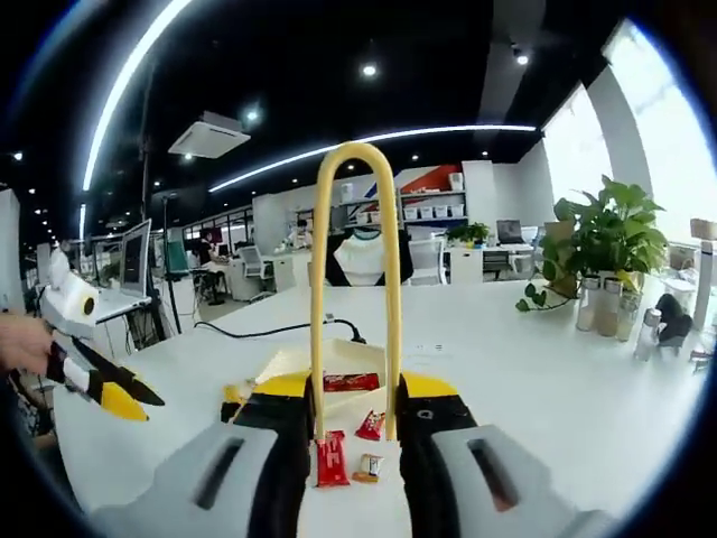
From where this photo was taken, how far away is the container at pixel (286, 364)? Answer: 38.5 cm.
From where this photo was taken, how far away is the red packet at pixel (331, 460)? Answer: 18.0 cm.
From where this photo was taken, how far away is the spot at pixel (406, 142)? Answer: 412.2 cm.
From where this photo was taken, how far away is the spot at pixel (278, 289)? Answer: 344.7 cm.
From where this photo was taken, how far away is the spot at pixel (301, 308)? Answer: 80.0 cm.
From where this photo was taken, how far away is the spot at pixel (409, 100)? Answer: 260.5 cm.
